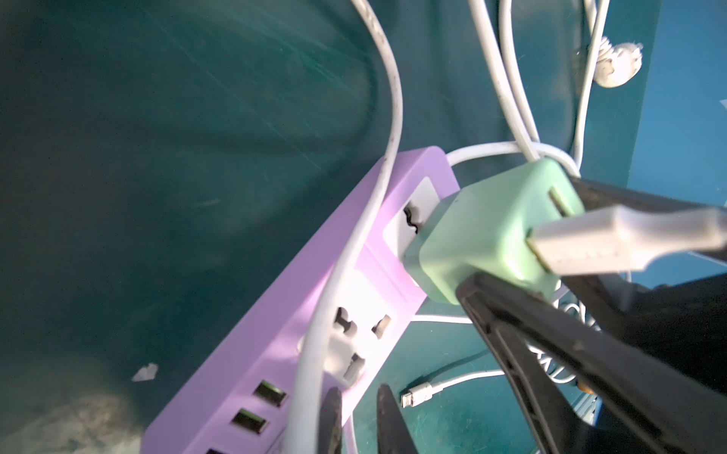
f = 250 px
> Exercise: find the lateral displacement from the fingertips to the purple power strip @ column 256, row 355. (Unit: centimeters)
3.3 left
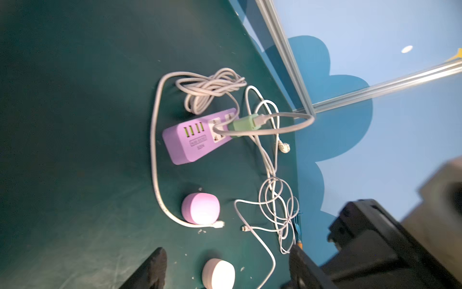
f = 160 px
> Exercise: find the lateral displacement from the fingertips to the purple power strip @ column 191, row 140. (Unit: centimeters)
4.7 left
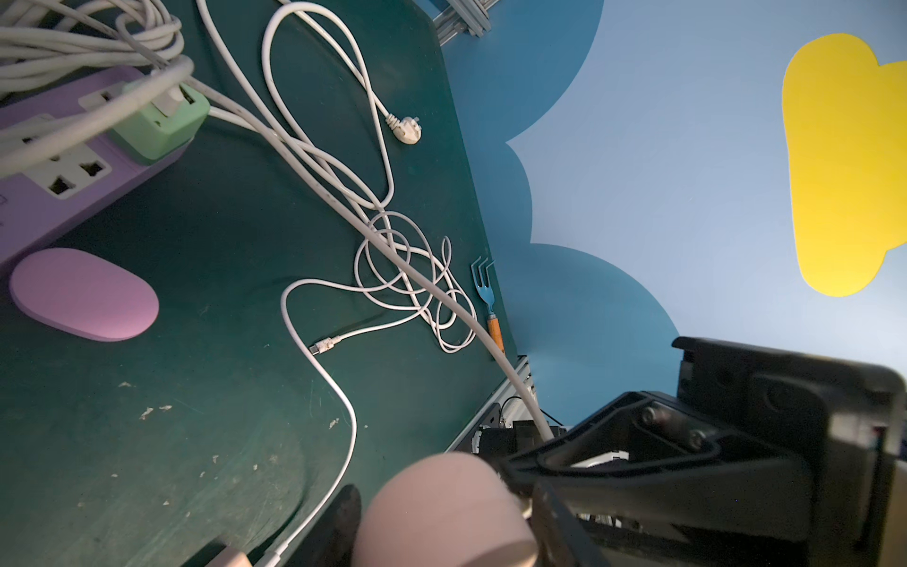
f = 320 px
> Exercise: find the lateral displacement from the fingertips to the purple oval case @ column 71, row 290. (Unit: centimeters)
20.8 left
